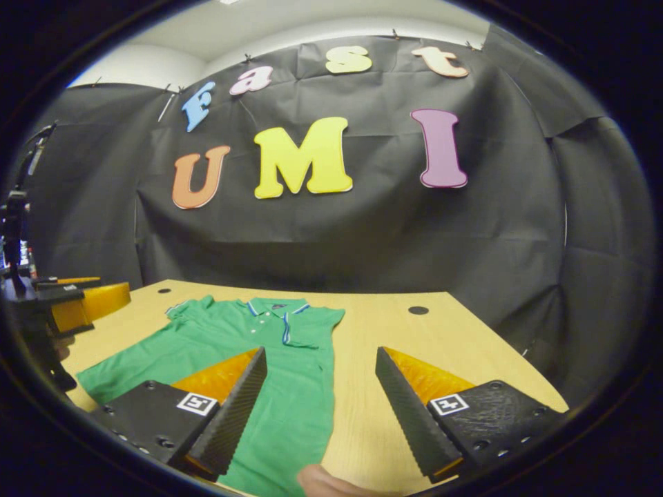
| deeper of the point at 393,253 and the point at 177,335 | The point at 393,253. |
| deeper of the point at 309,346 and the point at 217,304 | The point at 217,304. |
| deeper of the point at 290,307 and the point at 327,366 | The point at 290,307. |
